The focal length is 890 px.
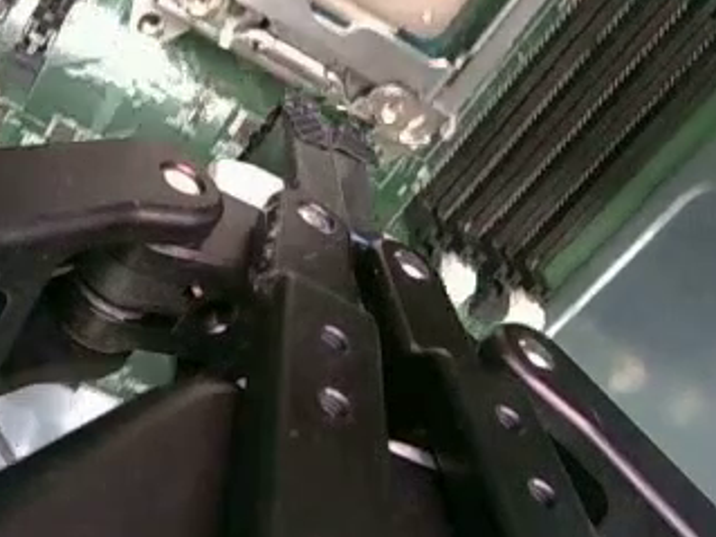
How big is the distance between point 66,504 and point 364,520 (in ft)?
0.08

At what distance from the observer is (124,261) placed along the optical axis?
0.347ft

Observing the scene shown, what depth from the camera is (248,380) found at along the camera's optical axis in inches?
3.45

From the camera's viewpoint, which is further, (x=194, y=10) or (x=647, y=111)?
(x=647, y=111)

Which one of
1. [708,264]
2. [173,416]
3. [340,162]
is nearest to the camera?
[173,416]

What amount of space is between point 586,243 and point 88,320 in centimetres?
14.6

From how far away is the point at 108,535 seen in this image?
65 mm

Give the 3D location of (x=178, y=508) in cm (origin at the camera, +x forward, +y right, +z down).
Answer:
(7.1, -1.4, 1.9)

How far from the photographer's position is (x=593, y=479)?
0.11 meters

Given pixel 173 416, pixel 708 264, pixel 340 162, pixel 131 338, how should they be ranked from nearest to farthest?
pixel 173 416
pixel 131 338
pixel 340 162
pixel 708 264

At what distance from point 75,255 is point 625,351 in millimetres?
140

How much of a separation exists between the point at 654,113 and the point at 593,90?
17 mm

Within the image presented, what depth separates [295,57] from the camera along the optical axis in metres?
0.18

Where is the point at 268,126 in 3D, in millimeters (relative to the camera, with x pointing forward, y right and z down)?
(164, -17, -26)

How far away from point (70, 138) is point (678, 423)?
13.9 cm

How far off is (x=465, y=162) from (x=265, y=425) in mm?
135

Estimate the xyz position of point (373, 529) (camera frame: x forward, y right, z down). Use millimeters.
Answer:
(72, 1, 20)

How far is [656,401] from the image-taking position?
0.19 metres

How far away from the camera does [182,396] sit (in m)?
0.08

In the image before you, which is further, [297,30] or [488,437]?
[297,30]

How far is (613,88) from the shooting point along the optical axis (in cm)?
20.0

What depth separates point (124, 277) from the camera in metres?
0.10

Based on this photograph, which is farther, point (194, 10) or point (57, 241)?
point (194, 10)
